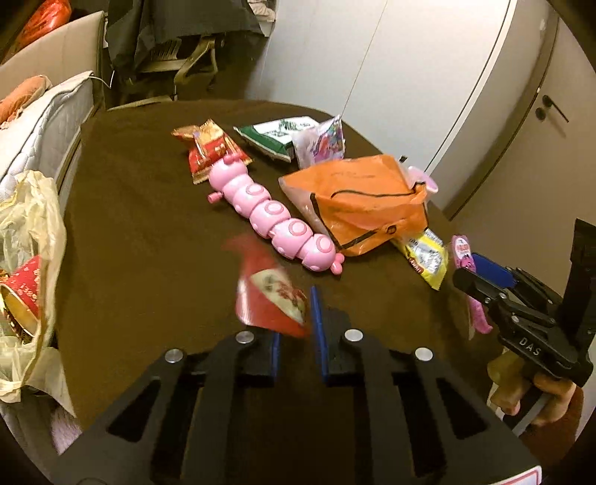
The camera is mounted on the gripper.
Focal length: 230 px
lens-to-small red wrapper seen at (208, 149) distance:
21.0 cm
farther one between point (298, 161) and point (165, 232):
point (298, 161)
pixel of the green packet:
(279, 136)
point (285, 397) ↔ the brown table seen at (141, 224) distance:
16.8 cm
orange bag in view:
yes
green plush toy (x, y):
not in this picture
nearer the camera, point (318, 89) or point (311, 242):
point (311, 242)
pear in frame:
no
